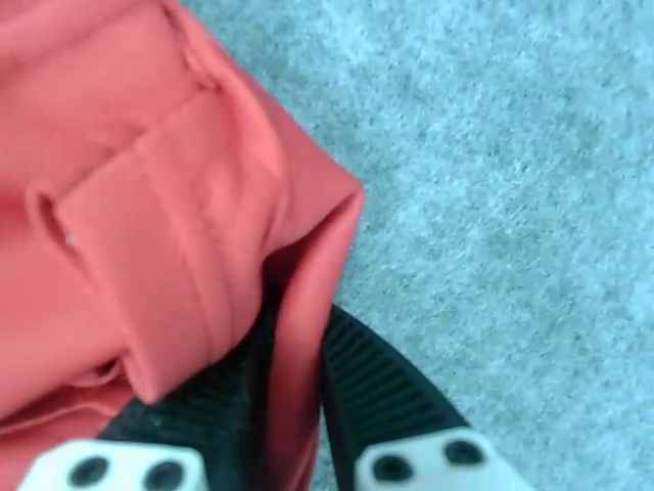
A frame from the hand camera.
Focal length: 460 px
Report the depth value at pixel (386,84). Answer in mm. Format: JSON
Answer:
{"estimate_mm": 124}
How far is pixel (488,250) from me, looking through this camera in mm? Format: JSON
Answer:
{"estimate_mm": 144}
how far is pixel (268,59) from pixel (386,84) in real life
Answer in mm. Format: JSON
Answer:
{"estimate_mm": 32}
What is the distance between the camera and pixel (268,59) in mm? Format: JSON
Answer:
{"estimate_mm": 116}
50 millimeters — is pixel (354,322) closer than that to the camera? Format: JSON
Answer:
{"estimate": false}
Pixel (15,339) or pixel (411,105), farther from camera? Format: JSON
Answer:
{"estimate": "pixel (411,105)"}
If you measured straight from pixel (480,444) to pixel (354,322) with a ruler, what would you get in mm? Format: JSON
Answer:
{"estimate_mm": 45}
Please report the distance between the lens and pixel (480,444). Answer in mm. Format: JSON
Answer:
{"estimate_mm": 79}
